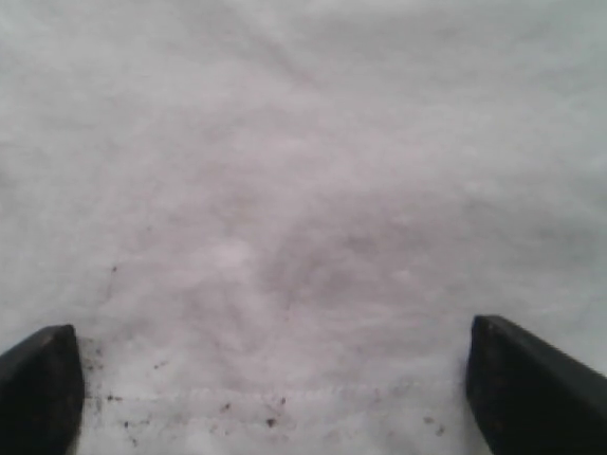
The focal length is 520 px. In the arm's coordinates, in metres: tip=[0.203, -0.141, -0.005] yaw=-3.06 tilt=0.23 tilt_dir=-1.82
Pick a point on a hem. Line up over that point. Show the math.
Hem: at (269, 450)
Going straight down, the gripper lands at: (272, 352)
Error right in the image: about -0.002 m
Error up in the image: about -0.021 m
Image right, in the arm's axes = (cos(yaw), sin(yaw)) = (cos(-3.06), sin(-3.06)) = (-0.997, -0.082)
Image up, in the arm's axes = (-sin(yaw), cos(yaw)) = (0.082, -0.997)
Move = error right * image right + error up * image up = -0.002 * (-0.997, -0.082) + (-0.021) * (0.082, -0.997) = (0.000, 0.021) m
New position = tip + move = (0.203, -0.141) + (0.000, 0.021) = (0.203, -0.120) m
Distance to move = sqrt(0.000^2 + 0.021^2) = 0.021 m
Lined up before the move (within 0.02 m)? 0.021 >= 0.02, so no
